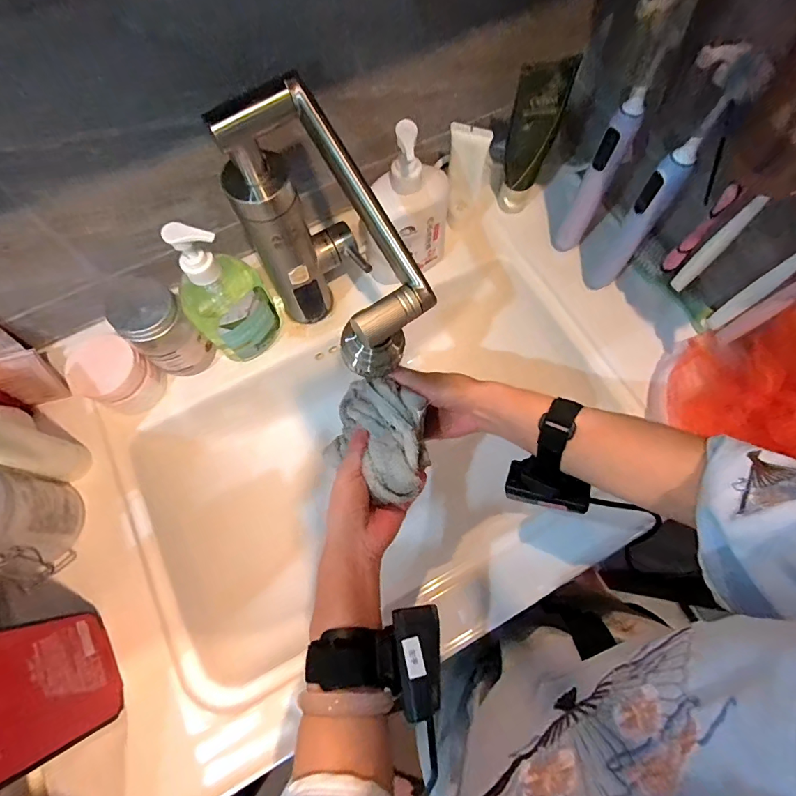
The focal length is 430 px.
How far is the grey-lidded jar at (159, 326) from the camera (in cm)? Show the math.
Endpoints: (117, 284), (203, 371)
Real size ≈ 12.9 cm
Size in the image = sqrt((203 - 117)^2 + (371 - 284)^2) = 122 px
Depth = focal length * real size / size in the image = 430 * 12.9 / 122 = 45.5 cm
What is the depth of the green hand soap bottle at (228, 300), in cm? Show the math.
Endpoints: (161, 230), (273, 343)
Real size ≈ 15.9 cm
Size in the image = sqrt((273 - 161)^2 + (343 - 230)^2) = 159 px
Depth = focal length * real size / size in the image = 430 * 15.9 / 159 = 43.0 cm
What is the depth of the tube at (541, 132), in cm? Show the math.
Endpoints: (552, 60), (505, 212)
Real size ≈ 18.0 cm
Size in the image = sqrt((552 - 505)^2 + (212 - 60)^2) = 159 px
Depth = focal length * real size / size in the image = 430 * 18.0 / 159 = 48.7 cm
